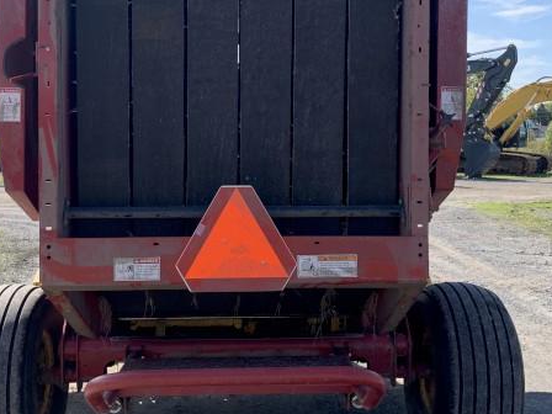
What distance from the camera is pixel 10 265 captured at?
10.4m

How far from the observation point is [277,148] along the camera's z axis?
3554mm

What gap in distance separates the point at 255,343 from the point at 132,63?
1519mm

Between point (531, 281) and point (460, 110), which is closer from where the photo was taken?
point (460, 110)

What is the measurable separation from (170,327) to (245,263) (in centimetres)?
113

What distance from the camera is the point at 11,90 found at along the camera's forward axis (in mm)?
3358

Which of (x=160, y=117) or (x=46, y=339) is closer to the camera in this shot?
(x=160, y=117)

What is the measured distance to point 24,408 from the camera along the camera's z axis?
3.74 m

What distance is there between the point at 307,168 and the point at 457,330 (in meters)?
1.18

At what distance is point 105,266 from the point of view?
333 cm

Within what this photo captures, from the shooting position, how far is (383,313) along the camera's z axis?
389cm

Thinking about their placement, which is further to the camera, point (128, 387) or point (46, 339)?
point (46, 339)

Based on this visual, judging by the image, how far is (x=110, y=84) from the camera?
3.49m

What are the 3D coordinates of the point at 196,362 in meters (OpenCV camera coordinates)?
(-0.38, 0.74, 3.68)

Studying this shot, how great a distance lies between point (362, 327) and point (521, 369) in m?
0.83

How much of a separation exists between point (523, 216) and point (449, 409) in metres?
13.5

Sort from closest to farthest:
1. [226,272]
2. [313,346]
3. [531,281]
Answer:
1. [226,272]
2. [313,346]
3. [531,281]

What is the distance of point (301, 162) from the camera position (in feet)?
11.7

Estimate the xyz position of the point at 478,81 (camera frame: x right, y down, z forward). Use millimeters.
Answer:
(6935, -4279, 25649)

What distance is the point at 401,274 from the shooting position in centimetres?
336

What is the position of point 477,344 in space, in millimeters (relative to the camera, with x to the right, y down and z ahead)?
(1016, 690, 3859)

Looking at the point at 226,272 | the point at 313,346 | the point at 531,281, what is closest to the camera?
the point at 226,272

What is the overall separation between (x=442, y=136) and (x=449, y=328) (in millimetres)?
1014
